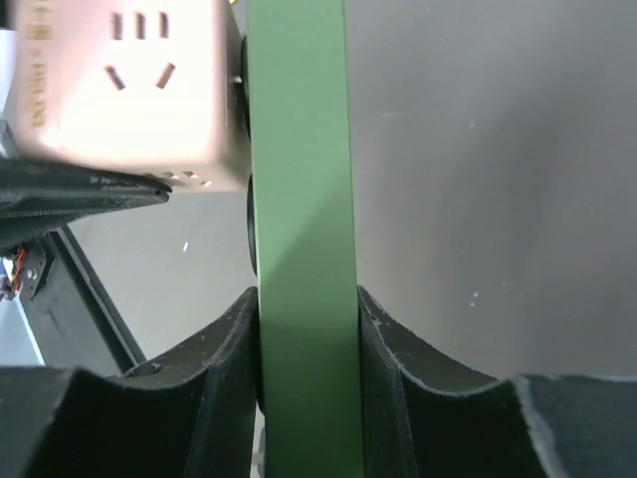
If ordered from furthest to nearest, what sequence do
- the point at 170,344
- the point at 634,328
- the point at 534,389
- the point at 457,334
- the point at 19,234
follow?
1. the point at 170,344
2. the point at 457,334
3. the point at 634,328
4. the point at 19,234
5. the point at 534,389

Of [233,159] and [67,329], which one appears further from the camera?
[67,329]

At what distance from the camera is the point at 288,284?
0.108m

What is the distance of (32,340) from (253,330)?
1.799 feet

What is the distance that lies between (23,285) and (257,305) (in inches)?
22.01

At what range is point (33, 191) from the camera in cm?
10.3

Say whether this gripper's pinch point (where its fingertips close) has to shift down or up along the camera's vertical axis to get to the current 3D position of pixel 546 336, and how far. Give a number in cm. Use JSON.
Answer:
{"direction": "down", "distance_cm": 2.5}

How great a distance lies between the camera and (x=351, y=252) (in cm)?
10.9

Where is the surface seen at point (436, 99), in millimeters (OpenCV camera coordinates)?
(67, -82, 222)

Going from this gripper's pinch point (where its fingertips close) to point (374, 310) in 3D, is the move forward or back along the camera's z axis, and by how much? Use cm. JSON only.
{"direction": "back", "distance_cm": 2.7}

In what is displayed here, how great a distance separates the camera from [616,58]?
0.574ft

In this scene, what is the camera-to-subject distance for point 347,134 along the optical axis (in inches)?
4.29

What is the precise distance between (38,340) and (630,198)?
620mm

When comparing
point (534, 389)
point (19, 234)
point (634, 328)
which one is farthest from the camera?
point (634, 328)

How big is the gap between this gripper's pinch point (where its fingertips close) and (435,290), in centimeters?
9.7

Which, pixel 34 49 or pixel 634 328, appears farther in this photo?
pixel 634 328

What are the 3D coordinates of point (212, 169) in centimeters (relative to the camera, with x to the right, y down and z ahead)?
(-3.1, -2.2, 11.6)

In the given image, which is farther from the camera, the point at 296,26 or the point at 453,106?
the point at 453,106

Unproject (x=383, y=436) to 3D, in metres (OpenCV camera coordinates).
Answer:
(0.015, 0.043, 0.086)

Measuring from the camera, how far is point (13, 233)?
127 millimetres

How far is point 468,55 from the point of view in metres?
0.213

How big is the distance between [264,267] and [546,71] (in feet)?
0.582

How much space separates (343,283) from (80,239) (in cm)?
46.0

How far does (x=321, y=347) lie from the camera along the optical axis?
0.356 feet

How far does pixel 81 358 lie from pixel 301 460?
428 millimetres

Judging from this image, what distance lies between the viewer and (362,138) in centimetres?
24.8

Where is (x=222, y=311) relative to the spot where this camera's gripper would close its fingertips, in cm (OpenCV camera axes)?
(-7.4, 3.5, 16.5)
